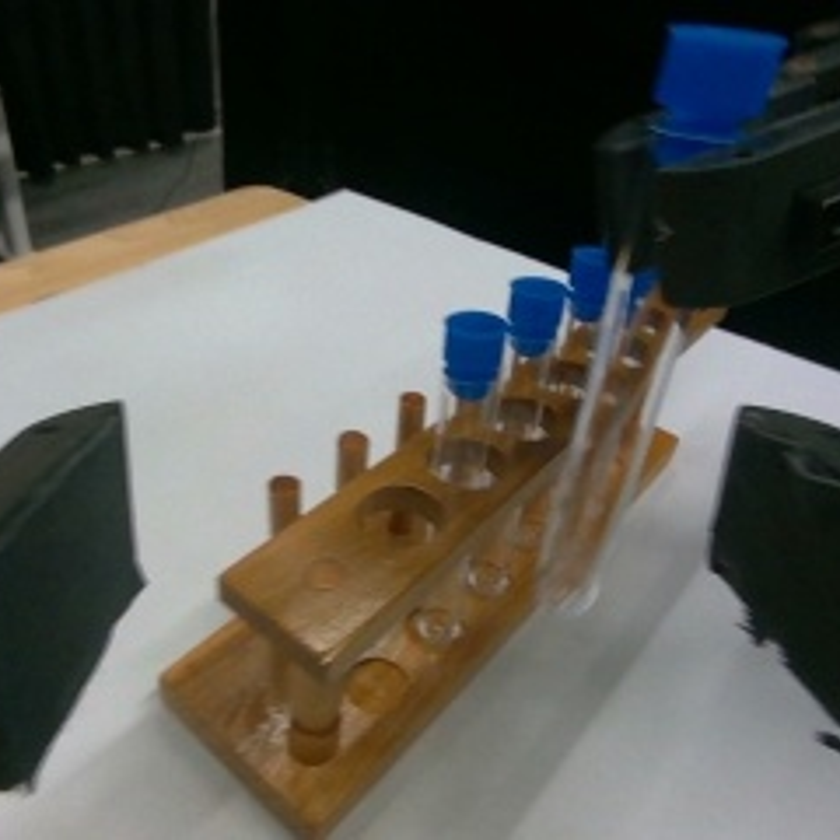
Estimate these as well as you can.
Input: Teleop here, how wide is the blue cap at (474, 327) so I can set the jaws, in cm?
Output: 1.4 centimeters
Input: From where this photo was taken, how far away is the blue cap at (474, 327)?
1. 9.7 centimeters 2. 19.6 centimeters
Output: 2
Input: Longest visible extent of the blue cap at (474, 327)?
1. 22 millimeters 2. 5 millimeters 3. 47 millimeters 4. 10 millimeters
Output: 1
